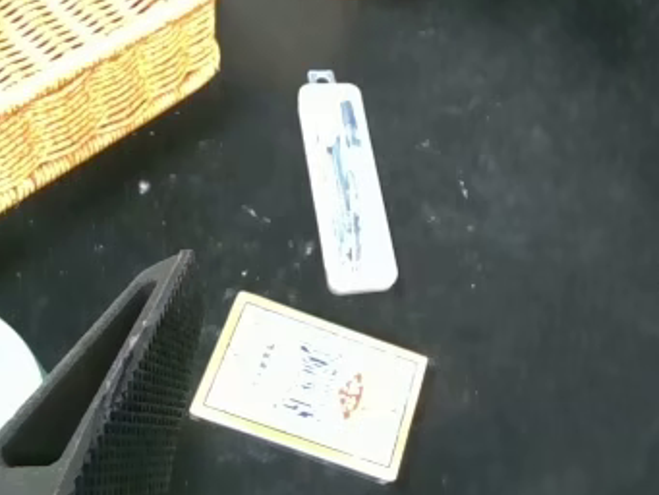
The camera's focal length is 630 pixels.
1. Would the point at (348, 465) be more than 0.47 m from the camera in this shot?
no
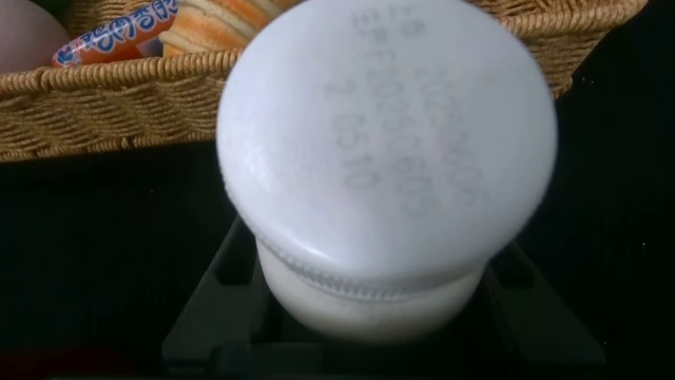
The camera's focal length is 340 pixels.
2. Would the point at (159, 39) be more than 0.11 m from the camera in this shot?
yes
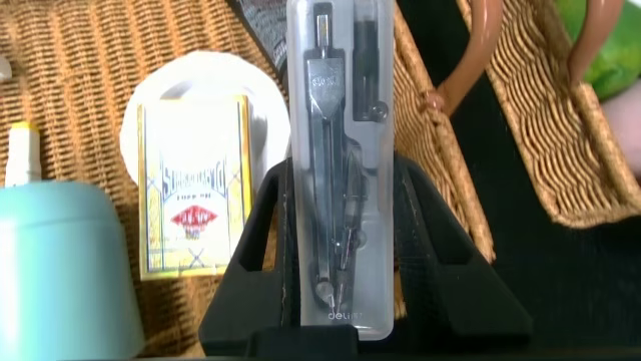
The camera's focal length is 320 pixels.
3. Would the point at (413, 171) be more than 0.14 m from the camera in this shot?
no
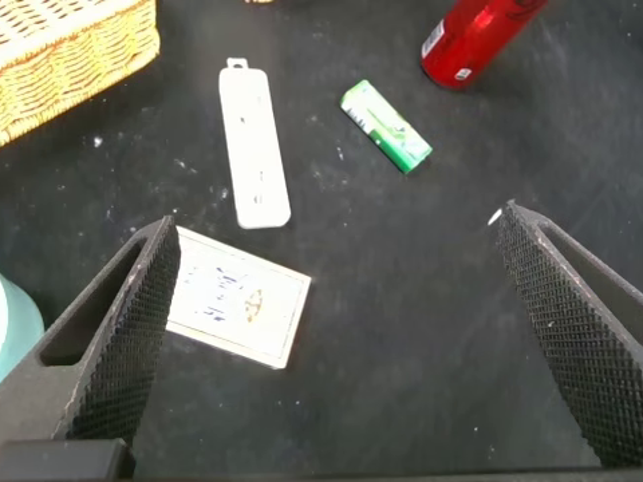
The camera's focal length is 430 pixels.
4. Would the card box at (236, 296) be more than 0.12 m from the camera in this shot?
yes
